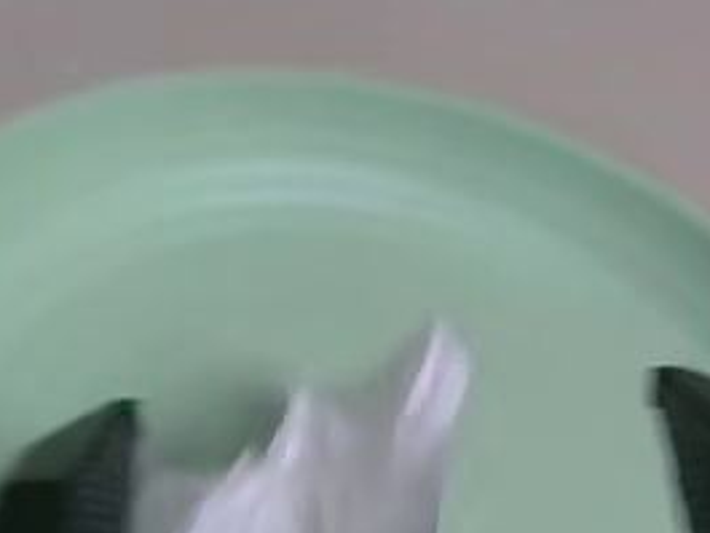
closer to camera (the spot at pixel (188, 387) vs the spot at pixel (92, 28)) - the spot at pixel (188, 387)
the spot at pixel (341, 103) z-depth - 208 millimeters
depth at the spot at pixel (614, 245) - 208 millimeters
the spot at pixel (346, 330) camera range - 189 millimeters
